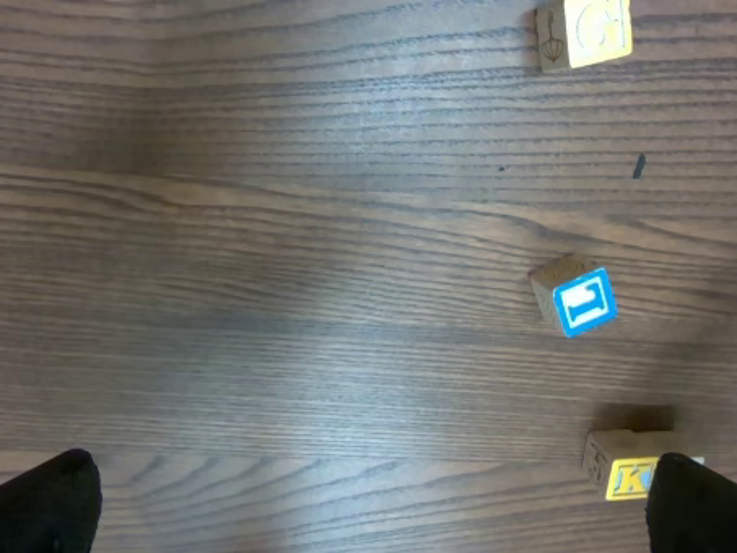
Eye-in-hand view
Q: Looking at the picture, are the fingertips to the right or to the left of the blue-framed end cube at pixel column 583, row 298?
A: left
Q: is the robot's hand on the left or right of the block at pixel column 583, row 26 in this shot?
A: left
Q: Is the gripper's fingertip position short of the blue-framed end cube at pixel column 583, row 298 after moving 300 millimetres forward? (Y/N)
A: N
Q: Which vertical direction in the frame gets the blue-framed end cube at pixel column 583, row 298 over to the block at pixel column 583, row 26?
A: up
